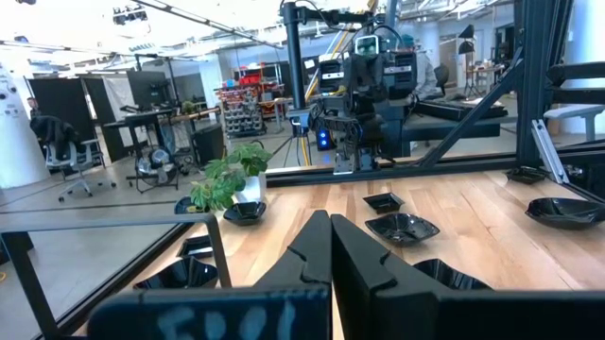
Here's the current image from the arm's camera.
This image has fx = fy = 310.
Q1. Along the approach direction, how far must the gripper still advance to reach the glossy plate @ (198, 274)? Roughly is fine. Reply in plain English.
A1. The axial distance from the jaws to the glossy plate @ (198, 274) is 217 millimetres.

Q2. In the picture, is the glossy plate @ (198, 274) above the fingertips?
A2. No.

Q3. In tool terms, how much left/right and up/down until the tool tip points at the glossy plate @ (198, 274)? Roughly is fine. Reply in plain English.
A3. Before approaching the glossy plate @ (198, 274), the arm must first move 143 millimetres left and 194 millimetres down.

